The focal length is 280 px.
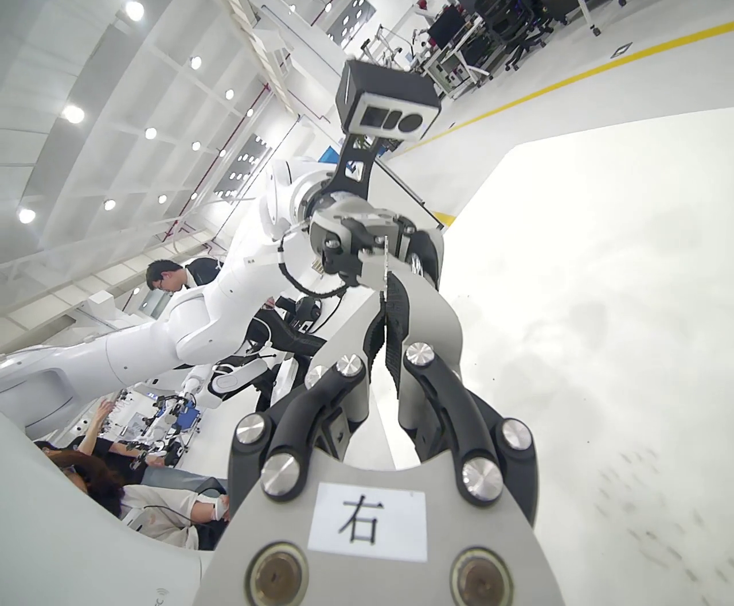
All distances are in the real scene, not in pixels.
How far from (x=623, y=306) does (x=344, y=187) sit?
29.0 centimetres

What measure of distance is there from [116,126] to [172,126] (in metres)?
1.110

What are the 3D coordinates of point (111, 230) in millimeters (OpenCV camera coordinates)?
(-4731, -1103, 4686)

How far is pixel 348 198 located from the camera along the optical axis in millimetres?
235

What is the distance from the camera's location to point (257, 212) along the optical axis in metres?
0.341

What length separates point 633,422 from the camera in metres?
0.203

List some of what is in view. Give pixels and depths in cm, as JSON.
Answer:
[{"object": "thin key", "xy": [386, 261], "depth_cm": 16.4}]

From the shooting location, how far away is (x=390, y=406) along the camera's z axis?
1.527ft

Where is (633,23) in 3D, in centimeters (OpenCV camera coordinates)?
(201.0, -205.7, 180.7)

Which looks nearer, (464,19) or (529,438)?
(529,438)

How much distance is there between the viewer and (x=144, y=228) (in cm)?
549.3

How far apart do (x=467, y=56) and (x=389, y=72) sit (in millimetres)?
5389

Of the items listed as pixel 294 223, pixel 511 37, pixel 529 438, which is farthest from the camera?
pixel 511 37

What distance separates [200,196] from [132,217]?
4.670 feet

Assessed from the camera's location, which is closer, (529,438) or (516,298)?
(529,438)

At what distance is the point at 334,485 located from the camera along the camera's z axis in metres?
0.057

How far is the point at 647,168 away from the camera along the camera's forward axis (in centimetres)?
31.1

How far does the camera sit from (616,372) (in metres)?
0.232
